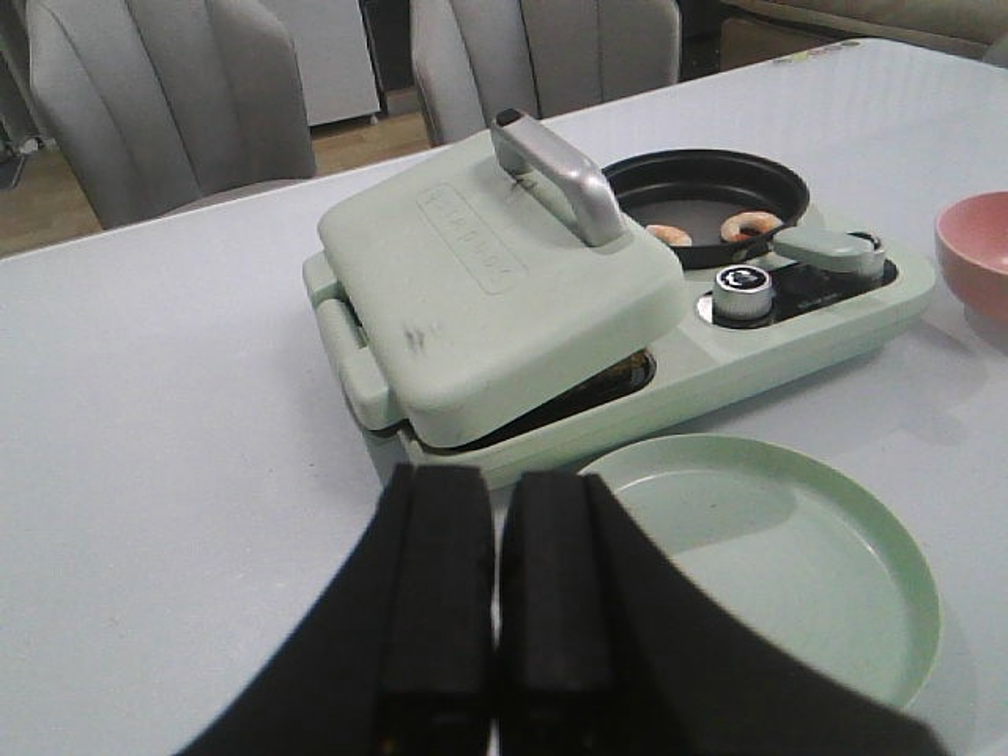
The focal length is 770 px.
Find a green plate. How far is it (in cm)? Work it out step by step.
Position in the image: (818, 552)
Endpoints: (643, 442), (938, 649)
Span in pixels = sqrt((938 - 643)**2 + (649 - 442)**2) = 360 px
Real span ~ 16.7 cm
Depth = focal length * real span / span in pixels = 770 * 16.7 / 360 = 35.7 cm
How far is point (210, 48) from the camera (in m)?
1.554
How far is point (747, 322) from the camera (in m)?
0.456
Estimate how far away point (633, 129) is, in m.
0.898
